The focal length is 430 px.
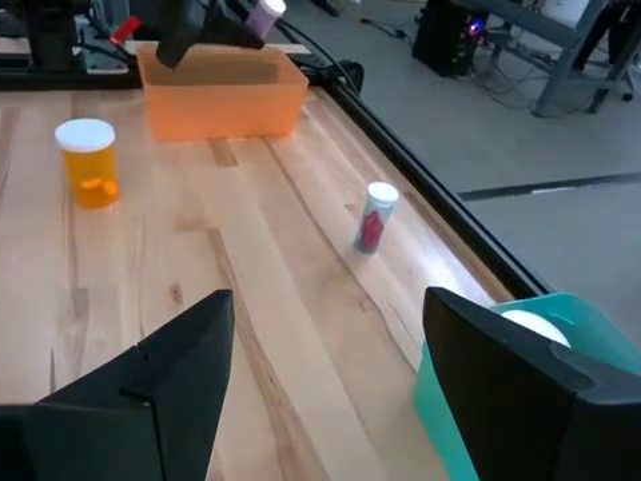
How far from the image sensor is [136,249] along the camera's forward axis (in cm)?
34.5

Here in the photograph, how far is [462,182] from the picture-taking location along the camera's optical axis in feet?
7.193

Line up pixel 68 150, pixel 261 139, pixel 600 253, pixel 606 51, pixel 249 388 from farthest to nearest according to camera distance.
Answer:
pixel 606 51 → pixel 600 253 → pixel 261 139 → pixel 68 150 → pixel 249 388

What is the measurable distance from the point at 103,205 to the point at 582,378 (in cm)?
38.9

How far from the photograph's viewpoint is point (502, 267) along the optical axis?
39.6 centimetres

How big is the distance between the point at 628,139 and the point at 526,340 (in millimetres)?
3538

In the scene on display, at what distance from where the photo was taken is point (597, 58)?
3251mm

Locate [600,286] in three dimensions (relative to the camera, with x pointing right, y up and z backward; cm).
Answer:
(110.4, -18.2, -176.9)

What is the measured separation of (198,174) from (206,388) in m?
0.382

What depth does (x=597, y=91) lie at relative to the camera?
3.165 m

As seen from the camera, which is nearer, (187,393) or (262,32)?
(187,393)

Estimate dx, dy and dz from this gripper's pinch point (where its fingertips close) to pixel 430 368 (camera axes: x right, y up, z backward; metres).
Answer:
(0.059, -0.057, -0.147)

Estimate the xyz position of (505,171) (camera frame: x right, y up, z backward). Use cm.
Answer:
(97.5, 36.5, -234.7)

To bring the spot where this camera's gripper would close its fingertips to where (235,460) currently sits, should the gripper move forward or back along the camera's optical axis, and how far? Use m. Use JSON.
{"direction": "forward", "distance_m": 0.130}

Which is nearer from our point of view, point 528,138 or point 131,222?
point 131,222

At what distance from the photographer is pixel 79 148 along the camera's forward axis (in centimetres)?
33.3

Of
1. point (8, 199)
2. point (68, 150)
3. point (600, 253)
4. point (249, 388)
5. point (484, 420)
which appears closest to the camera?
point (484, 420)

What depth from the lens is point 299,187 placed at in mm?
451

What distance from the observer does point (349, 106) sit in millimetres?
608

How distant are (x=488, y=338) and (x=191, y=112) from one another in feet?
1.486

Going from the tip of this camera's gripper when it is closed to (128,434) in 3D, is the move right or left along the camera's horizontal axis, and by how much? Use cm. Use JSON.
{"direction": "left", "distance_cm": 2.8}

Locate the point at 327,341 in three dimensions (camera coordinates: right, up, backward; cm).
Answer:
(0.5, -7.2, -31.2)

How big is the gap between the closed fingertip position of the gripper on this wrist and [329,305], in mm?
230

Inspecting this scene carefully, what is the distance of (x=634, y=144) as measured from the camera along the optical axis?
288.9 centimetres

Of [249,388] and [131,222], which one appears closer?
[249,388]

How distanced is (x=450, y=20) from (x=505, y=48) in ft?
1.678

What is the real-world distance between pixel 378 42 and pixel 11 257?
3892 mm
